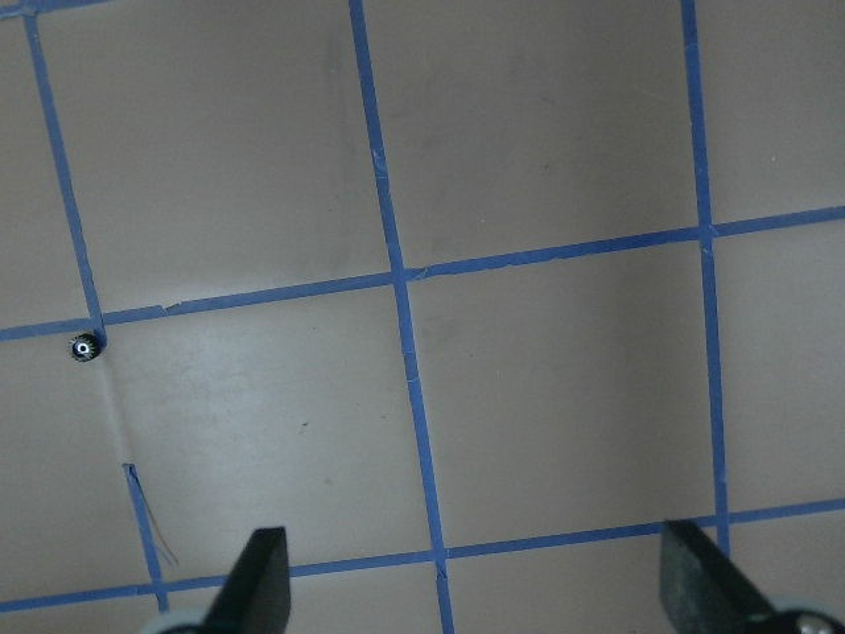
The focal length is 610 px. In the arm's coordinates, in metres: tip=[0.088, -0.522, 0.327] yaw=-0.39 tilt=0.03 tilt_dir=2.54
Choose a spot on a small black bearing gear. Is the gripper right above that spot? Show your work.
Small black bearing gear: pixel (83, 344)
Going straight down, the gripper lands at: (451, 345)
Error right in the image ≈ -0.294 m
Error up in the image ≈ 0.007 m
Image right, in the arm's axes = (cos(yaw), sin(yaw)) = (cos(-0.39), sin(-0.39)) = (0.925, -0.380)
Image up, in the arm's axes = (-sin(yaw), cos(yaw)) = (0.380, 0.925)
Move = error right × image right + error up × image up = -0.294 × (0.925, -0.380) + 0.007 × (0.380, 0.925) = (-0.269, 0.118) m
New position = tip + move = (0.088, -0.522) + (-0.269, 0.118) = (-0.181, -0.404) m
Distance to move = √((-0.269)² + 0.118²) = 0.294 m
Lined up (within 0.02 m)? 0.294 ≥ 0.02, so no
